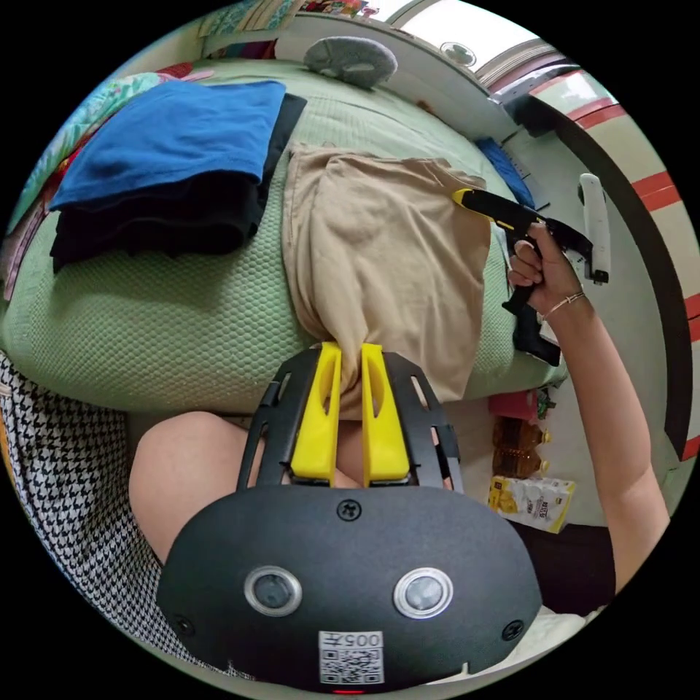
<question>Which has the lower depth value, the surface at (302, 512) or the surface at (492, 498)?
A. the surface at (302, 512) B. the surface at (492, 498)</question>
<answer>A</answer>
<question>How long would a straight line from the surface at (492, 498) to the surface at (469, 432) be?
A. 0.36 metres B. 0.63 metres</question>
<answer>B</answer>
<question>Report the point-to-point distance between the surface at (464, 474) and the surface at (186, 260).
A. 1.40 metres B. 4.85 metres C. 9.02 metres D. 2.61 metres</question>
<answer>A</answer>
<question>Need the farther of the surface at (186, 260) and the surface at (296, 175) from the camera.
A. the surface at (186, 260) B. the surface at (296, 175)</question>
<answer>B</answer>
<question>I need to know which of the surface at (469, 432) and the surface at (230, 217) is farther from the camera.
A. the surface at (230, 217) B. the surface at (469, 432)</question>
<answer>B</answer>
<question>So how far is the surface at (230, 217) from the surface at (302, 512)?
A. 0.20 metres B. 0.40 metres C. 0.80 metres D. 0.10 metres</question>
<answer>A</answer>
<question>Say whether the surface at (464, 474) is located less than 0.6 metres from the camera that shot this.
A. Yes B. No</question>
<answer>B</answer>
